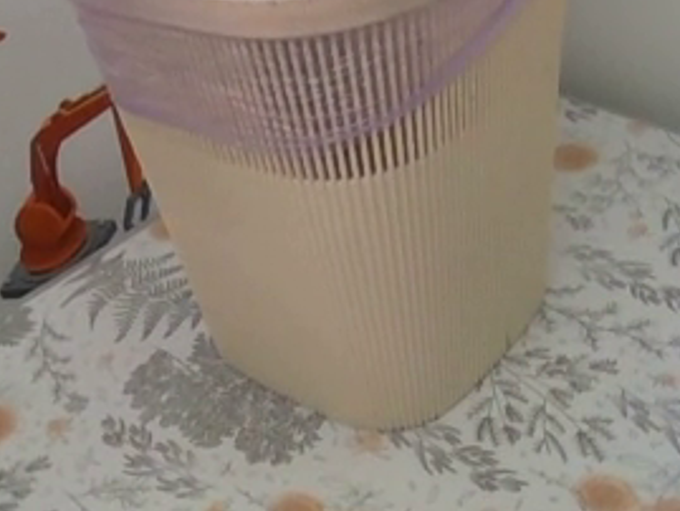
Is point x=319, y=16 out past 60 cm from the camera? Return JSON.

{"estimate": false}

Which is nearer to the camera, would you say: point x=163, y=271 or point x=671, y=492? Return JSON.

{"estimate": "point x=671, y=492"}

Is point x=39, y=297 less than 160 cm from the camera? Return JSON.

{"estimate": true}

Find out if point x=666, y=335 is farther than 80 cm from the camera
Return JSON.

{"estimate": false}

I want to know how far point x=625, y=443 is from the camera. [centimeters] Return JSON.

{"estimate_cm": 59.0}

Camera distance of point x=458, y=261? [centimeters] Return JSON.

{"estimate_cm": 55.9}

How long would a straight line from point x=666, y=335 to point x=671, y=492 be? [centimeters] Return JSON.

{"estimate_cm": 12.5}

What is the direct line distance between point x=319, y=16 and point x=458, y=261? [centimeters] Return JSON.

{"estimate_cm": 18.4}

